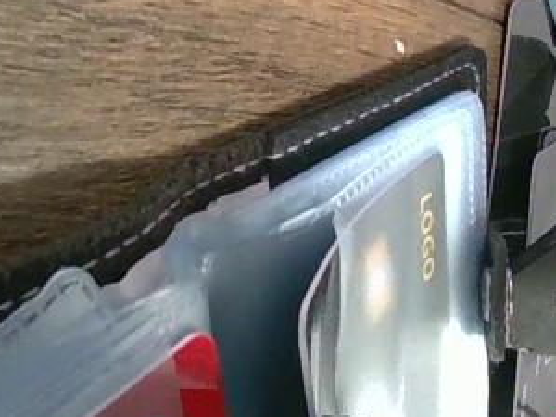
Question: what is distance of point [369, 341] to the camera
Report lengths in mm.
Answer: 112mm

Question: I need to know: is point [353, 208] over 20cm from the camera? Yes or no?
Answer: No

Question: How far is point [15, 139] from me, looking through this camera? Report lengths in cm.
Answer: 6.9cm

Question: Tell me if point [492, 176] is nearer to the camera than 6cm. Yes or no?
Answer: No

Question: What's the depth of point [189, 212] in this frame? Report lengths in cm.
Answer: 8.5cm

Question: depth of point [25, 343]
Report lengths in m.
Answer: 0.065m

